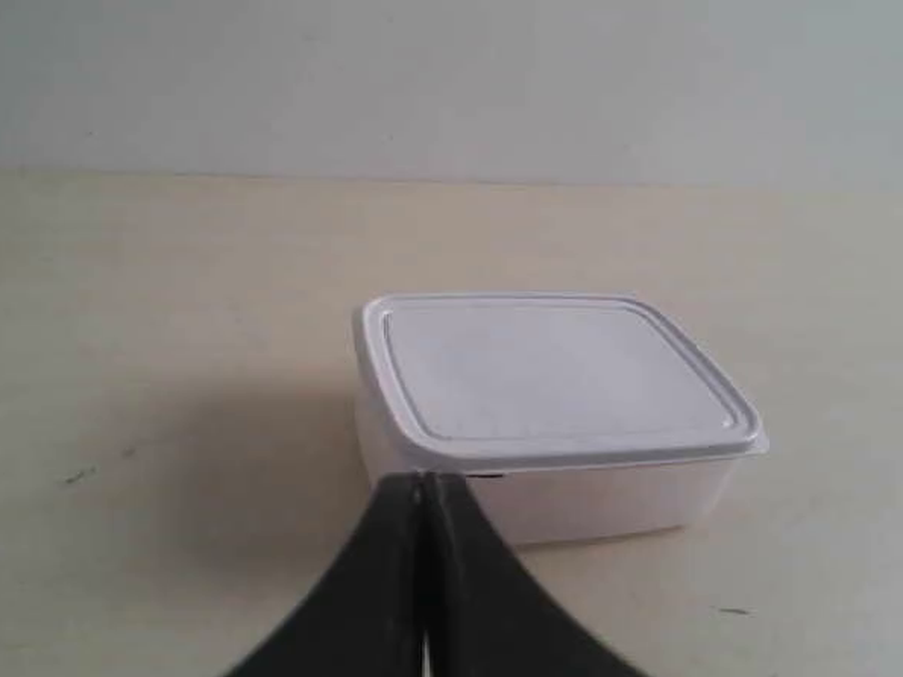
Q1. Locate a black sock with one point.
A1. no black sock visible

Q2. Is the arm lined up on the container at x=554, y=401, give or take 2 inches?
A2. no

